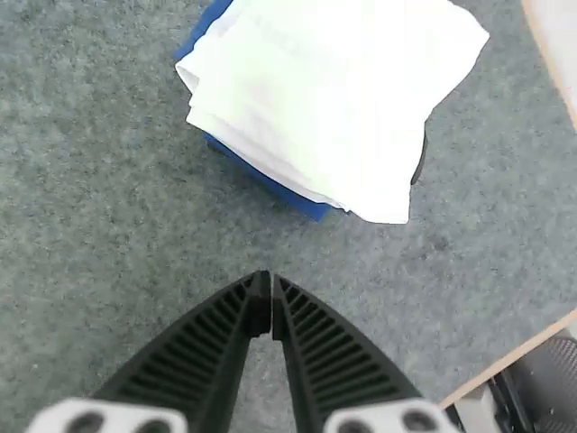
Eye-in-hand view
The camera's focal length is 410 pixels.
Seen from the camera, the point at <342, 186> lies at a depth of 9.1 inches.
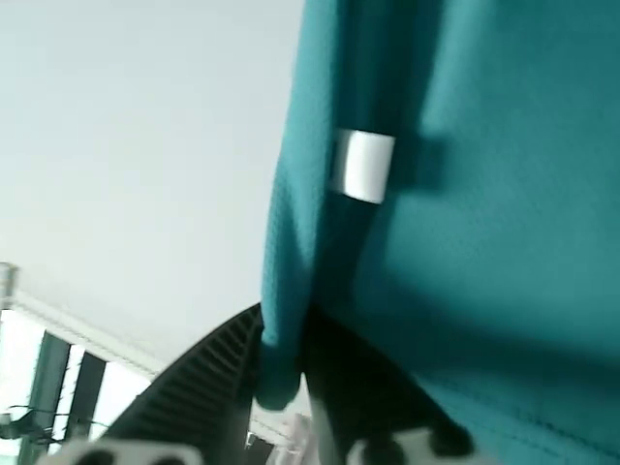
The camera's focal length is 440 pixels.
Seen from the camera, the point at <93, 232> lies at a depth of 25.2 inches.
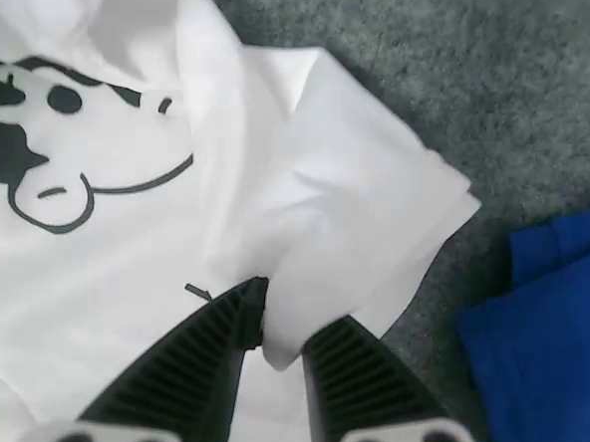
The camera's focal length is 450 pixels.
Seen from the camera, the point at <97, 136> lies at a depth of 6.1 inches.
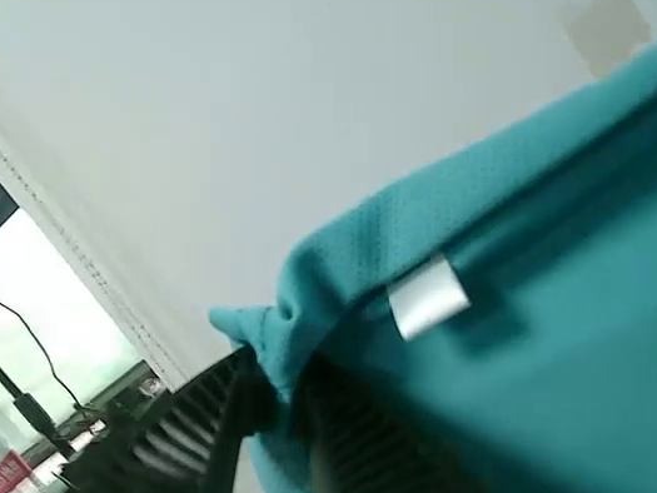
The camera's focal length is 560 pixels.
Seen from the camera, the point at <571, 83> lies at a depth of 22.3 inches.
